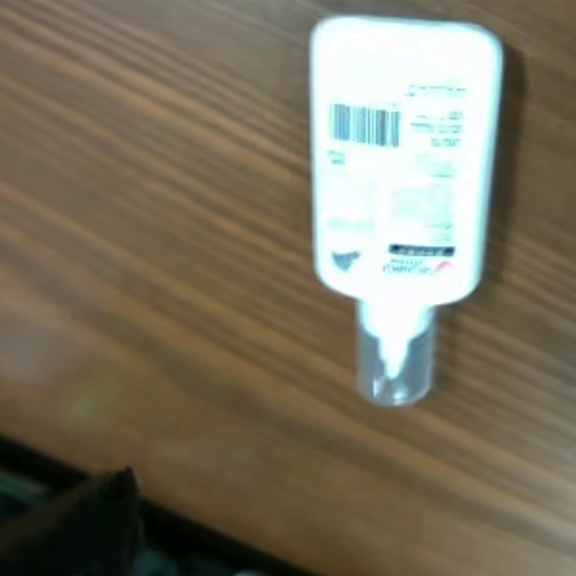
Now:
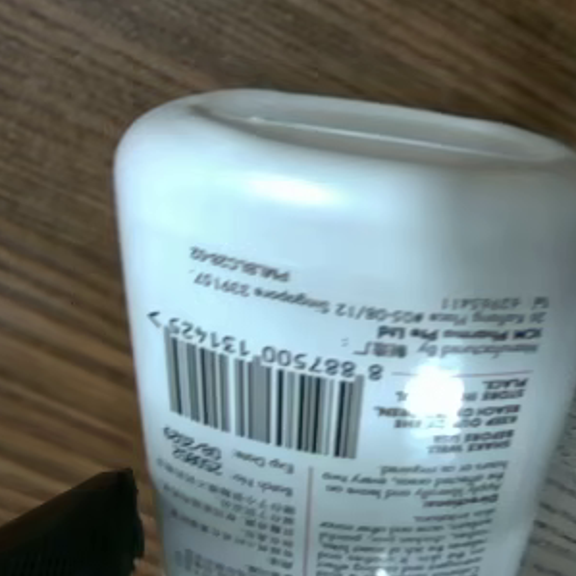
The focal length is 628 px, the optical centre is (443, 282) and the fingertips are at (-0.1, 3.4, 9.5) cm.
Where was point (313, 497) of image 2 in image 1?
[383, 171]
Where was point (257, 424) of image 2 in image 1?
[360, 135]
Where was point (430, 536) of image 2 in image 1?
[433, 195]
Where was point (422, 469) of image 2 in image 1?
[428, 155]
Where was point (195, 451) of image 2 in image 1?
[335, 157]
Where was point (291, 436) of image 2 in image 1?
[374, 138]
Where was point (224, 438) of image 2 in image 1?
[347, 144]
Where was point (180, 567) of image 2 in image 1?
[327, 229]
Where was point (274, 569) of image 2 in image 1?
[368, 218]
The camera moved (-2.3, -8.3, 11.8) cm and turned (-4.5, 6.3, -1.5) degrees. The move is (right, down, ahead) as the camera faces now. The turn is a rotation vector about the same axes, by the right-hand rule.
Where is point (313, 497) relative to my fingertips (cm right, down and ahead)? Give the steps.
Match in image 1: (383, 171)
Lens distortion: small
With the camera's turn undone = (383, 171) rotated by (4.5, -6.3, 1.5) degrees = (314, 114)
Disparity in y = 114 − 497 = -383 px
Pixels from centre = 114 − 282 = -168 px
Depth = (focal length × move down − pixels from centre × move ahead) ÷ disparity = (628 × (-8.3) − (-168) × 11.8) ÷ (-383) = (-5212.4 − (-1982.4)) ÷ (-383) = -3230 ÷ (-383) = 8.4 cm
Right of the camera = (x − centre x) × depth ÷ focal length = (313 − 443) × 8.4 ÷ 628 = -1.7 cm
Down from the camera = (y − centre y) × depth ÷ focal length = (497 − 282) × 8.4 ÷ 628 = 2.9 cm
From the fingertips = (right, down, depth) − fingertips = (-1.7, 2.9, 8.4) − (-0.1, 3.4, 9.5) = (-1.6, -0.5, -1.1) cm
Would the fingertips close on that exact spot? yes
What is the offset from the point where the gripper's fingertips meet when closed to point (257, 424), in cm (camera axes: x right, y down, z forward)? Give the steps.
Match in image 1: (360, 135)
Lens distortion: small
With the camera's turn undone = (360, 135) rotated by (4.5, -6.3, 1.5) degrees = (290, 75)
Disparity in y = 75 − 424 = -349 px
Pixels from centre = 75 − 282 = -207 px
Depth = (focal length × move down − pixels from centre × move ahead) ÷ disparity = (628 × (-8.3) − (-207) × 11.8) ÷ (-349) = (-5212.4 − (-2442.6)) ÷ (-349) = -2769.8 ÷ (-349) = 7.9 cm
Right of the camera = (x − centre x) × depth ÷ focal length = (257 − 443) × 7.9 ÷ 628 = -2.3 cm
Down from the camera = (y − centre y) × depth ÷ focal length = (424 − 282) × 7.9 ÷ 628 = 1.8 cm
From the fingertips = (right, down, depth) − fingertips = (-2.3, 1.8, 7.9) − (-0.1, 3.4, 9.5) = (-2.2, -1.6, -1.6) cm
Would the fingertips close on that exact spot? no
